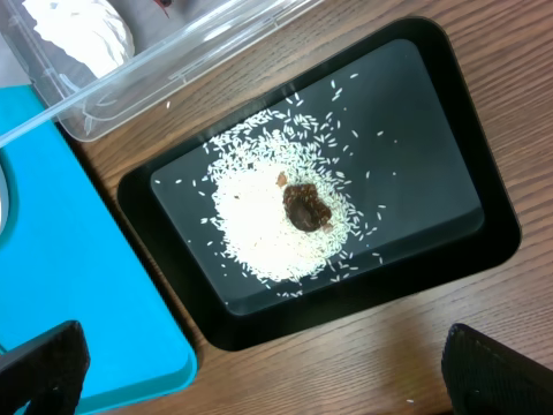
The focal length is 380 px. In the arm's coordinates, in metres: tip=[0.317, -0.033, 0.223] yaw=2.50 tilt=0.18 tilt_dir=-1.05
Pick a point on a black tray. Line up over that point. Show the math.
Black tray: at (446, 235)
Where the gripper would land: (310, 152)
Offset right in the image ≈ 0.116 m
Offset up in the image ≈ -0.065 m
Image right, in the arm's axes = (cos(yaw), sin(yaw)) = (cos(2.50), sin(2.50)) = (-0.801, 0.598)
Image up, in the arm's axes = (-sin(yaw), cos(yaw)) = (-0.598, -0.801)
Move = offset right × image right + offset up × image up = 0.116 × (-0.801, 0.598) + (-0.065) × (-0.598, -0.801) = (-0.054, 0.121) m
Target = tip + move = (0.317, -0.033) + (-0.054, 0.121) = (0.263, 0.088) m
Length of the move = √((-0.054)² + 0.121²) = 0.133 m
Lined up to begin with (within 0.02 m)? 0.133 ≥ 0.02, so no
